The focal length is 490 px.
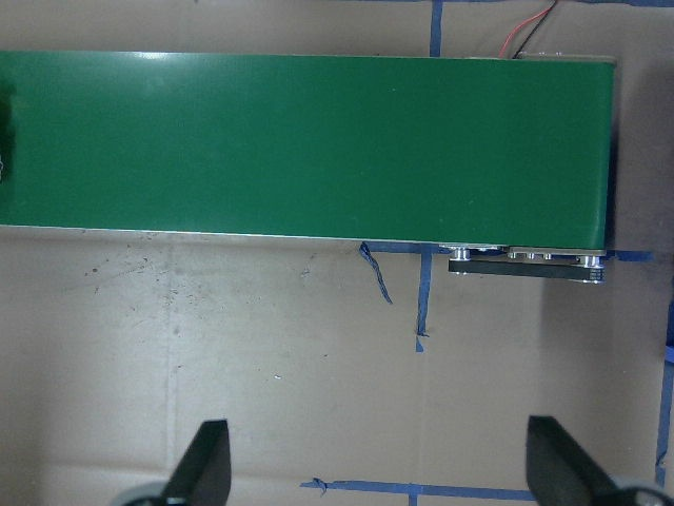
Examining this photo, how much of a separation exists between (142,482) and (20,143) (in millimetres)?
347

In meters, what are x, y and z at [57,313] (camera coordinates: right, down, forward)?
(-0.287, 0.062, 0.497)

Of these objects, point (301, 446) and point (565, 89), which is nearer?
point (565, 89)

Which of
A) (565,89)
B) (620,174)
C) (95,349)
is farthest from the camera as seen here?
(95,349)

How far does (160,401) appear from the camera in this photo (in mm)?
496

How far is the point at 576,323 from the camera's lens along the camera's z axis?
0.47 m

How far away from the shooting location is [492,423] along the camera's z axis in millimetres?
481

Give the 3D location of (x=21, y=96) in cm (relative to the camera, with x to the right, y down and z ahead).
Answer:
(-27.1, -13.4, 41.6)

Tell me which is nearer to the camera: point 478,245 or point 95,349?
point 478,245

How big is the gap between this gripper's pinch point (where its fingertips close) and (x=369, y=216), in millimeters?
262

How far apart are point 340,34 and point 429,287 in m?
0.26

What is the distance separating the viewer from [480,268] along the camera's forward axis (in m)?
0.42

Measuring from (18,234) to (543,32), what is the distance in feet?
1.81

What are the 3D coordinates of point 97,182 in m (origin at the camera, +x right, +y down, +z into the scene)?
(-0.206, -0.060, 0.416)

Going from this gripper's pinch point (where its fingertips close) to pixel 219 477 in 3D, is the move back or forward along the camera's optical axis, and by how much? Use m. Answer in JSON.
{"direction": "back", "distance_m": 0.026}

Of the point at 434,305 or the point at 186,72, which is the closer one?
the point at 186,72

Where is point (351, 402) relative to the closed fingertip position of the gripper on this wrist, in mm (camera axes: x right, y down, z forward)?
(0, 91, 327)

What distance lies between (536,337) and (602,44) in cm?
28.4

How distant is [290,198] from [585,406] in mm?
348

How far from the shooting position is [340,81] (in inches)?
15.88

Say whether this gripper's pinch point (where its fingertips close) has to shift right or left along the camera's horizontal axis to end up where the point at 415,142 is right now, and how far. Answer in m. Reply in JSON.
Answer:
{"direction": "right", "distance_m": 0.051}

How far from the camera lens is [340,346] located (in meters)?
0.48

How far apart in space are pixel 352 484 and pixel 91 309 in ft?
1.04

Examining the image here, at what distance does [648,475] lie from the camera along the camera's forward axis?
1.560ft

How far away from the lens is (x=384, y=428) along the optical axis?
48.7 cm

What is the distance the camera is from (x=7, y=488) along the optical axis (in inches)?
20.03

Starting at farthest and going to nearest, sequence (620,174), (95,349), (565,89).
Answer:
(95,349)
(620,174)
(565,89)
